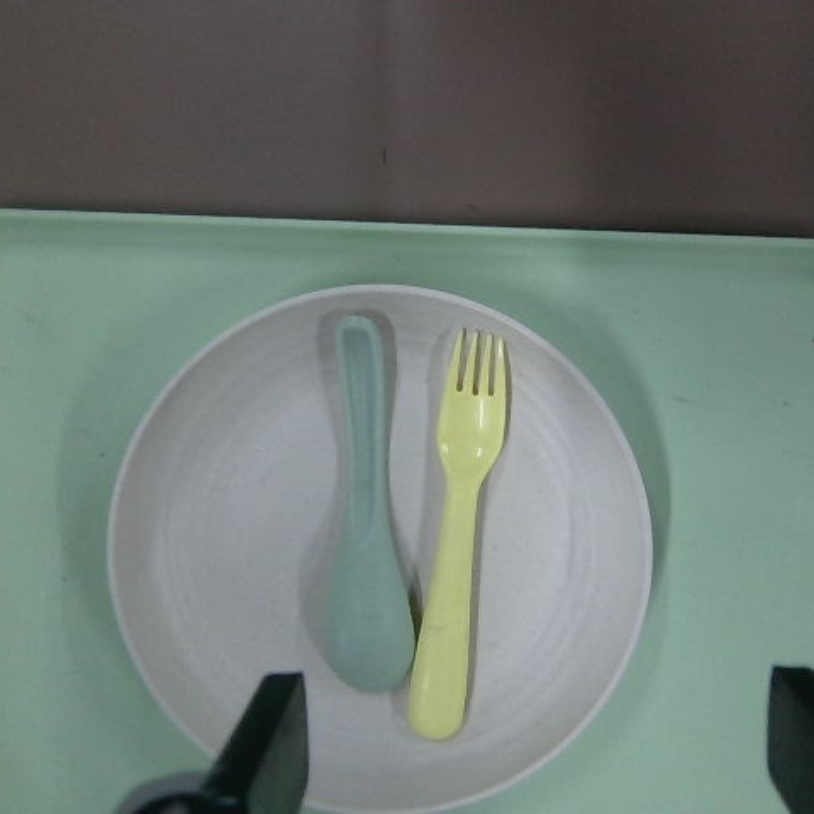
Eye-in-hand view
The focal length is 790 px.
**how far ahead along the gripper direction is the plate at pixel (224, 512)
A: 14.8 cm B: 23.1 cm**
A: 14.8 cm

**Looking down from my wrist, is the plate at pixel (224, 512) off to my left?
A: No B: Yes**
B: Yes

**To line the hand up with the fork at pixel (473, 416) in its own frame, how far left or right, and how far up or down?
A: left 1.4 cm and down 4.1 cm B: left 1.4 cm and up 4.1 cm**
B: left 1.4 cm and up 4.1 cm

